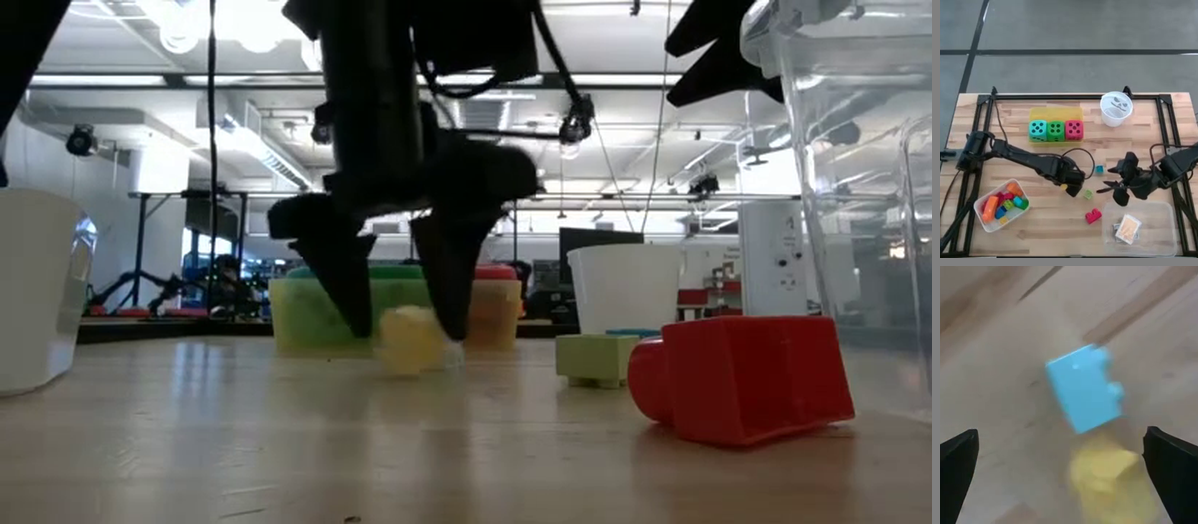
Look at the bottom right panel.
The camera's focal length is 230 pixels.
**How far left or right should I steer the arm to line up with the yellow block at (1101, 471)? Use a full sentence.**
The lateral shift required before the jaws line up with the yellow block at (1101, 471) is 2.7 cm right.

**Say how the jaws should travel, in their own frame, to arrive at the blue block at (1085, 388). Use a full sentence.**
Along the gripper's own axes, the blue block at (1085, 388) is offset from the fingertips by 0.9 cm right, 2.7 cm up and 0.7 cm back.

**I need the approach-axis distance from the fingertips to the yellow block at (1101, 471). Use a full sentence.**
The gripper's remaining advance to be level with the yellow block at (1101, 471) is 1.4 cm.

